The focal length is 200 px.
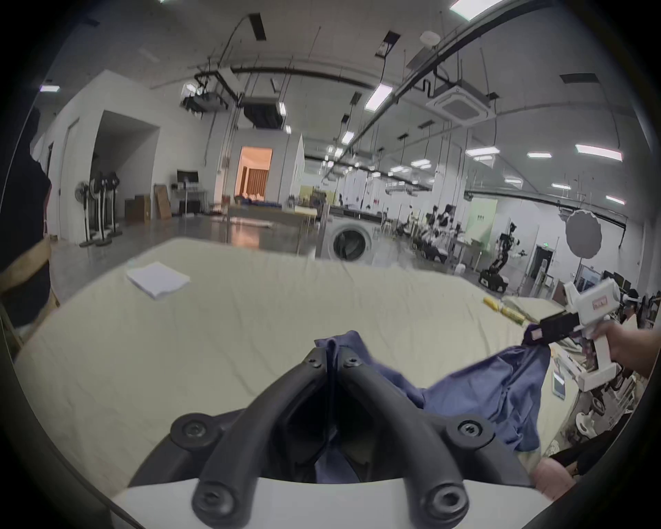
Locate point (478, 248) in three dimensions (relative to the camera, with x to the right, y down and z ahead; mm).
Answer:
(4042, -445, 4350)

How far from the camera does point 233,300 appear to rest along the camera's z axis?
0.512 meters

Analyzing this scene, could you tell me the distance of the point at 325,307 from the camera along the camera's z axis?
597 millimetres

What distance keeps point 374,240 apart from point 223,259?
1626 mm

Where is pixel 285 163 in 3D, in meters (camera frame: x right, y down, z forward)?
(-1.543, -3.442, 5.954)

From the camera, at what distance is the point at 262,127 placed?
5.308m

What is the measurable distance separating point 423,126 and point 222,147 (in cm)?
806.8

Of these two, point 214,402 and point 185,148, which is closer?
point 214,402

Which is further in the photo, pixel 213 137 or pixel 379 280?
pixel 213 137

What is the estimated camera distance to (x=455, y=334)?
0.554 metres

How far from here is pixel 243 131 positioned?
5245 mm

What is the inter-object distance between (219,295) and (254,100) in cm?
594.8

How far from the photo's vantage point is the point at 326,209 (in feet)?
6.496

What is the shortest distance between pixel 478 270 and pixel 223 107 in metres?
9.054

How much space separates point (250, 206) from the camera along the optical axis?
1.598 m

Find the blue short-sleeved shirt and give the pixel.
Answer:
(500, 390)

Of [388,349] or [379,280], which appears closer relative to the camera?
[388,349]

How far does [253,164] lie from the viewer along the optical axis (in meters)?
5.930
